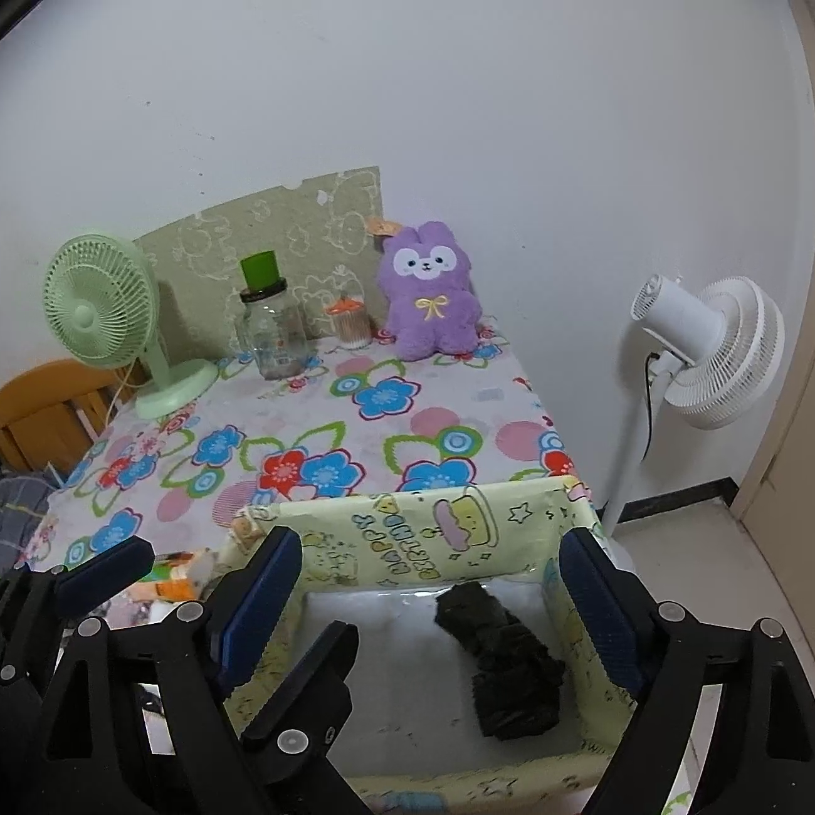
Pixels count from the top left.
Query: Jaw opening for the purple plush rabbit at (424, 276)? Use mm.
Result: 119 millimetres
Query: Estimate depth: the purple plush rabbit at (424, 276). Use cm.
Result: 50.5 centimetres
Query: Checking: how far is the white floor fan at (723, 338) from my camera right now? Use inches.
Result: 18.8 inches
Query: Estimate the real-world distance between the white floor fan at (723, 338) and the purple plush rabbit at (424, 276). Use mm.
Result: 484 millimetres
